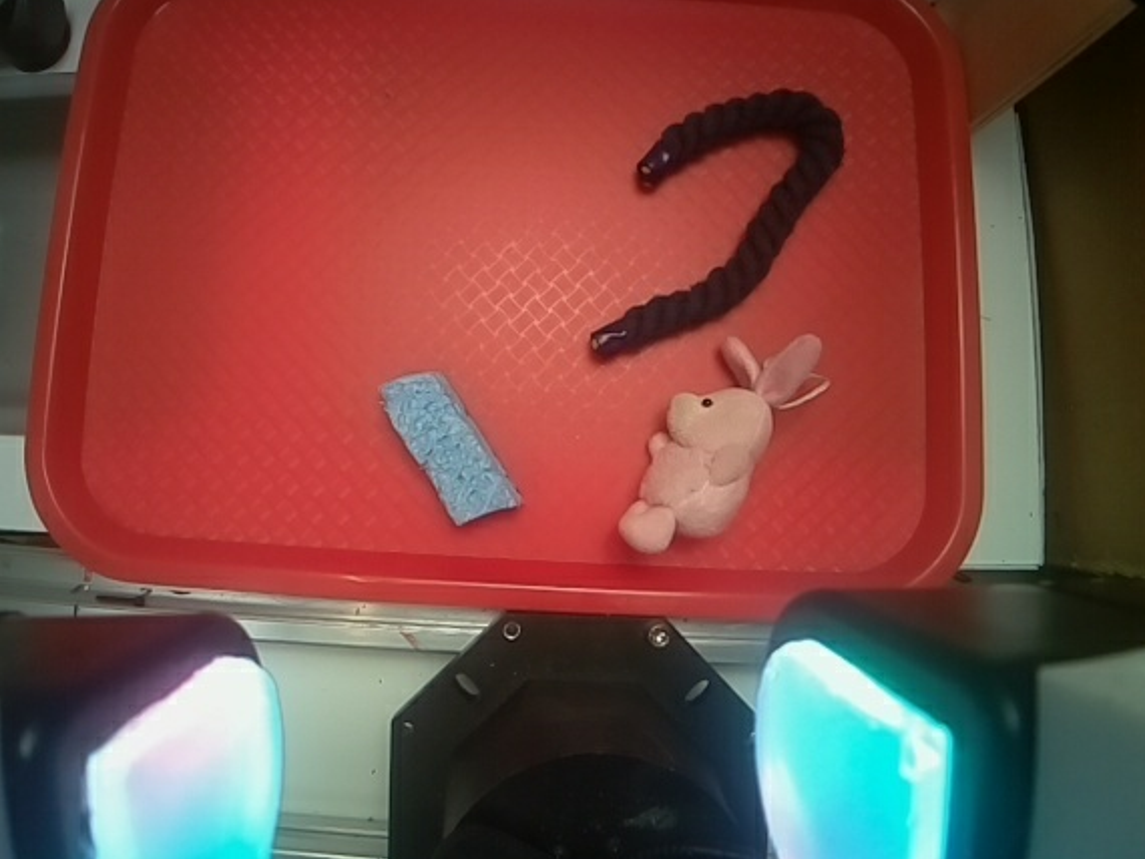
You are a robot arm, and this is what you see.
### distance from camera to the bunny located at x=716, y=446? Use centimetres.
Its depth is about 25.8 centimetres.

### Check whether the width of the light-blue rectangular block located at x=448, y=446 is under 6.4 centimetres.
yes

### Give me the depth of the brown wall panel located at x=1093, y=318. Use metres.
Roughly 0.269 metres.

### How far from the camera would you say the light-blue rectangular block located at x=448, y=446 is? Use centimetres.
Looks like 26.8 centimetres.

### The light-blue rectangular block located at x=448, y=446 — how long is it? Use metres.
Around 0.066 metres long.

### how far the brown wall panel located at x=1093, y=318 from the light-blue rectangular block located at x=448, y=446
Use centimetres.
28.7 centimetres

